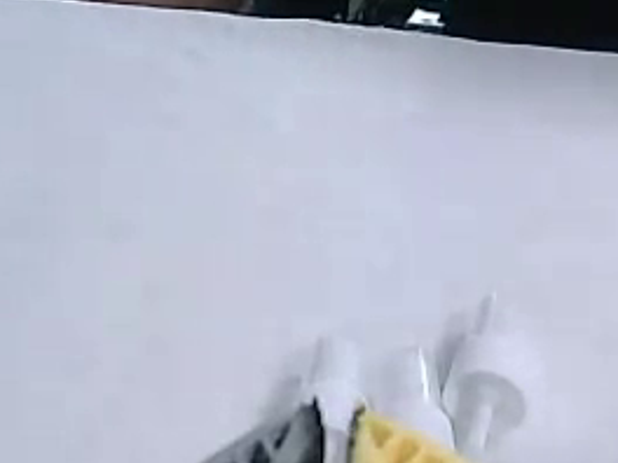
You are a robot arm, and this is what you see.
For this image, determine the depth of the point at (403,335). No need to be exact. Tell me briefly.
34 cm from the camera.
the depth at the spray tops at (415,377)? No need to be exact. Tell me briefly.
Approximately 31 cm.
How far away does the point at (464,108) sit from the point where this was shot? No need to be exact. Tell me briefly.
Looks like 45 cm.
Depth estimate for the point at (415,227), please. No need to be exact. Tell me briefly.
Maybe 38 cm.
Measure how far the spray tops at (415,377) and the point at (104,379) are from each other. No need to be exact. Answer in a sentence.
The distance is about 10 cm.
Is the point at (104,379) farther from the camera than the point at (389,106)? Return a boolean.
False
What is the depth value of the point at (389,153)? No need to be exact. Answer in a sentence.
That's 43 cm.
